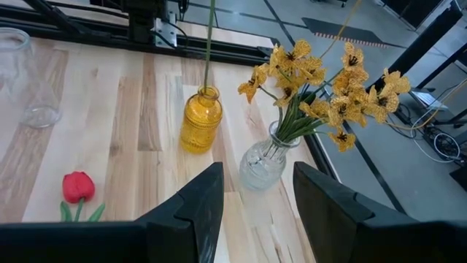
### Which direction, right or left, must x grow across the image so that the green leaf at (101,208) gets a smaller x than the amber vase?
right

### Tap the green leaf on its side farthest from the amber vase. Does it scoot left or right as the camera sees it?
right

### Rejecting the object shown lower in the frame, which of the amber vase or the green leaf would be chosen?
the amber vase

